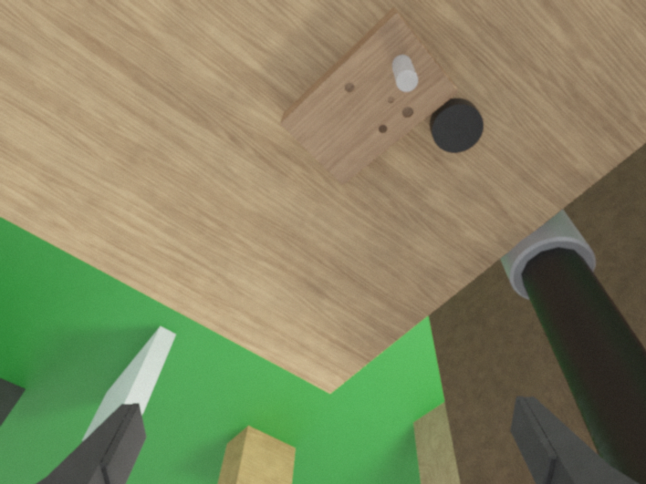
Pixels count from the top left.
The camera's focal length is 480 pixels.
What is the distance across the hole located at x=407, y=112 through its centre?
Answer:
1.0 cm
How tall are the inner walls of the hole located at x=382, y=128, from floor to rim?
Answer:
0.6 cm
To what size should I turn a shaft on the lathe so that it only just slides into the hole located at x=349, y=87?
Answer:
0.8 cm
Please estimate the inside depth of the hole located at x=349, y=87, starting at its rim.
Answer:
0.4 cm
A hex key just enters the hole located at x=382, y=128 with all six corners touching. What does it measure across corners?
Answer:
0.8 cm
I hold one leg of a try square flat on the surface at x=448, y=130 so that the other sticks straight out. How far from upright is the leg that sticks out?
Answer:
0°
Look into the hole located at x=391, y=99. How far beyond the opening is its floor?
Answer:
0.3 cm
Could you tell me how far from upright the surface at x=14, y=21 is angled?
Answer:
90°
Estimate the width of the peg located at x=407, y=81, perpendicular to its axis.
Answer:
1.6 cm
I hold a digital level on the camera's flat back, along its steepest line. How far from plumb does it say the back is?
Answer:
56°
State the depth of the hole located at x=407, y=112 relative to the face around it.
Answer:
0.4 cm
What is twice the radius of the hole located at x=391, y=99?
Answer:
0.6 cm
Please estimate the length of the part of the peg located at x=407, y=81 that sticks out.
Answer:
4.7 cm
